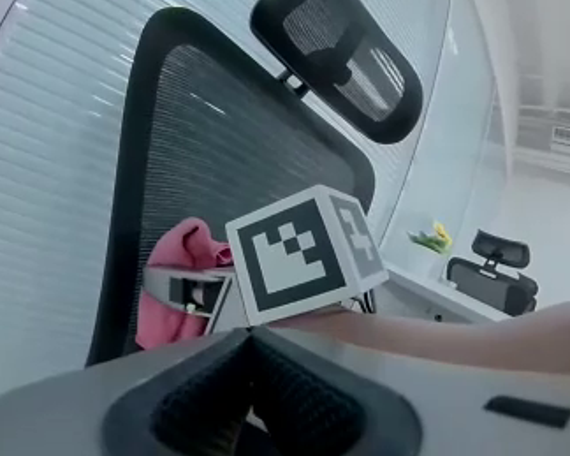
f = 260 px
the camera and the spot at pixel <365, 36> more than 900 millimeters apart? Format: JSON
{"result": false}
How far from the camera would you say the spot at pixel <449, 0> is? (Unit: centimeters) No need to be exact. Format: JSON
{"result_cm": 86}
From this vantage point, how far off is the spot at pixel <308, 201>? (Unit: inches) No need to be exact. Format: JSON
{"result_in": 6}
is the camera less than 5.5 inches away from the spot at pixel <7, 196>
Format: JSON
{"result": false}
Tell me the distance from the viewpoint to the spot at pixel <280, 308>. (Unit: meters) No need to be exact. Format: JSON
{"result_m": 0.15}
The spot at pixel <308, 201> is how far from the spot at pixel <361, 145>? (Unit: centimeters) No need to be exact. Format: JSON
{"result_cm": 61}
